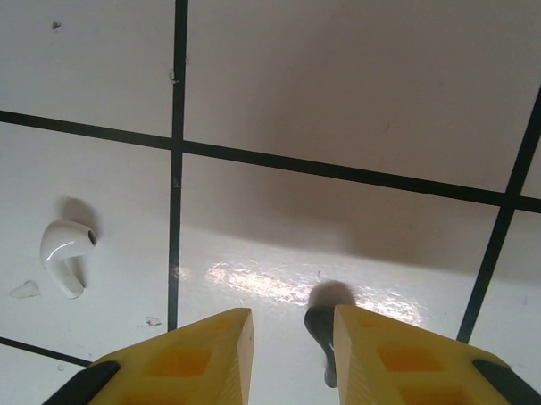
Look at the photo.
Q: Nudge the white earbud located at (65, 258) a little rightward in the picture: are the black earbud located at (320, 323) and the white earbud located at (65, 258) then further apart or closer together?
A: closer together
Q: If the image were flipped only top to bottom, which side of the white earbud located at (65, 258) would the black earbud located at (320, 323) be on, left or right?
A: right
